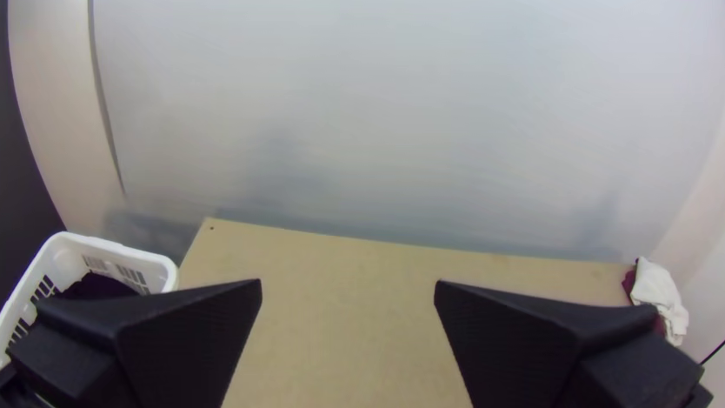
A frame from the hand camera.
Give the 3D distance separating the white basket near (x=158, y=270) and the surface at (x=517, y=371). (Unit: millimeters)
539 millimeters
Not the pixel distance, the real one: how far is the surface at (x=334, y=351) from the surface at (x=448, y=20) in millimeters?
550 millimeters
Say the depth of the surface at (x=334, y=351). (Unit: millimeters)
376 millimeters
